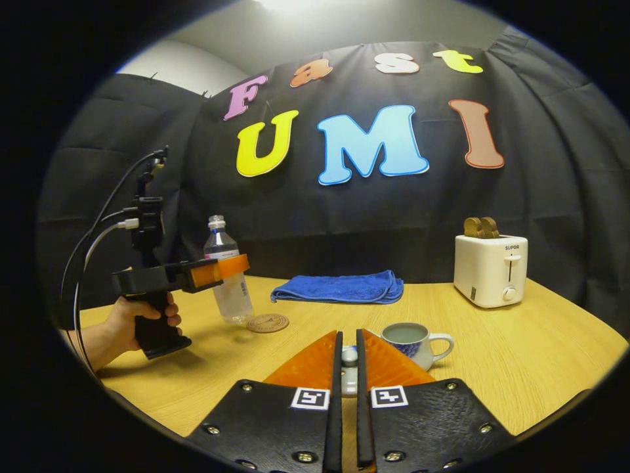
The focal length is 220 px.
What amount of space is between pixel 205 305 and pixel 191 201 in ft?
1.80

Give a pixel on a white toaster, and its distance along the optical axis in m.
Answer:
(490,270), 0.298 m

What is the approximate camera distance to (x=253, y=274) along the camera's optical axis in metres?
0.81

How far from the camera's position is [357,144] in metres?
0.62

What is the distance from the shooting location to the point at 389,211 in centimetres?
59.0

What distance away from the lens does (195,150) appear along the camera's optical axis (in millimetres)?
823

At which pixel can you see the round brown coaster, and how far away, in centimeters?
[268, 322], 40.2 centimeters

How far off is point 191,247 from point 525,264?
1.11m

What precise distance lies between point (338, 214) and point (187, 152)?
2.751ft

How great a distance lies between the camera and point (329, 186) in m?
0.66

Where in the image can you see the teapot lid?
(349,357)

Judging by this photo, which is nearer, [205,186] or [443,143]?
[443,143]

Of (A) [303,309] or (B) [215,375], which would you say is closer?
(B) [215,375]

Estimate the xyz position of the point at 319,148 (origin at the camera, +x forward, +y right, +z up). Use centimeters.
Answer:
(67.2, 0.8, 34.4)

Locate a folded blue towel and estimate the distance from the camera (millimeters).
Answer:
(339,288), 559 millimeters

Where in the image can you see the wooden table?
(535, 357)

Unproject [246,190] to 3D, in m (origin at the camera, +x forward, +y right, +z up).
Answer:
(0.789, -0.277, 0.204)

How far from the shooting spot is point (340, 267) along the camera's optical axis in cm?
67.1

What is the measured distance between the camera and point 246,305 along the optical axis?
1.197 feet

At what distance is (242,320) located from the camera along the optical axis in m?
0.36

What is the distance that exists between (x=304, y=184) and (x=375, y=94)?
47.8cm

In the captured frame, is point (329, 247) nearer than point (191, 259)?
Yes
